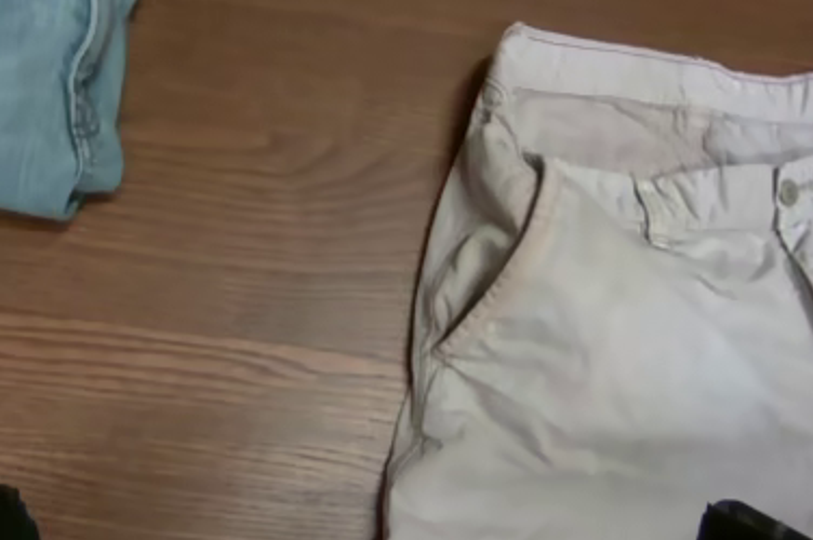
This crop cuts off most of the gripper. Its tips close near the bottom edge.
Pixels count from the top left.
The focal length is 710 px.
sideways alignment to the fly button: Right: 10.3 inches.
the slit pocket from gripper fingertips: 10.0 inches.
gripper advance to level with the fly button: 13.3 inches.
